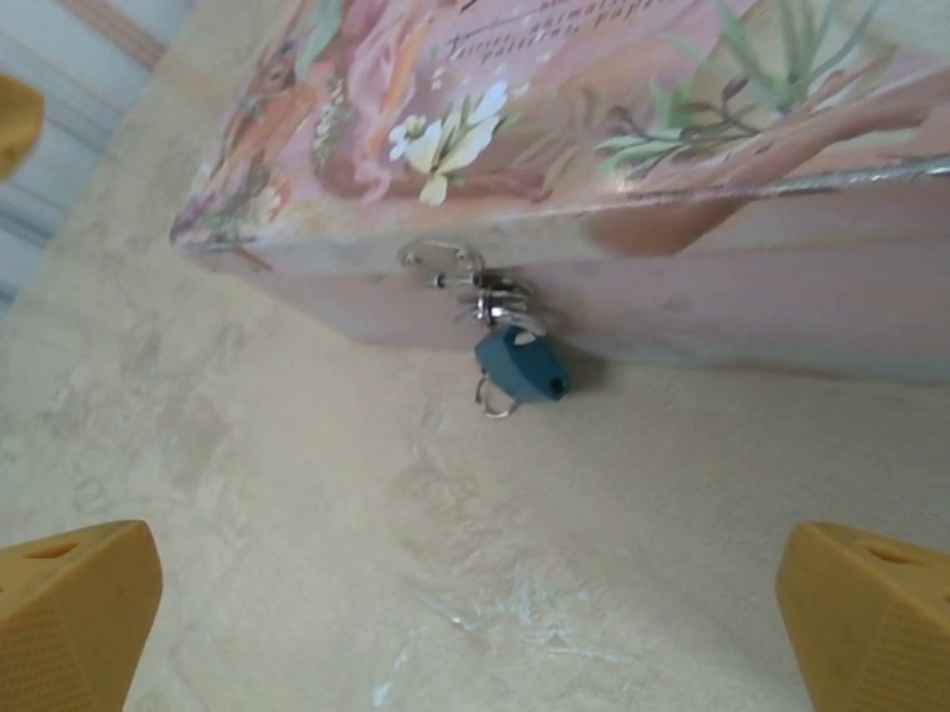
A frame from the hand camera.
Query: To bring the pink tin located at (626, 91) over to the padlock located at (521, 364), does the robot need to move it down or up in the image?
Result: down
Query: Moving the gripper left: does that take it away from the padlock located at (521, 364)? True or false?
Result: True
Query: Does moving the padlock located at (521, 364) to where the pink tin located at (626, 91) is mean moving it farther from the camera or closer to the camera?
Result: closer
Query: If the goal is to move the gripper away from the pink tin located at (626, 91), is the correct sideways direction left or right?
Result: left
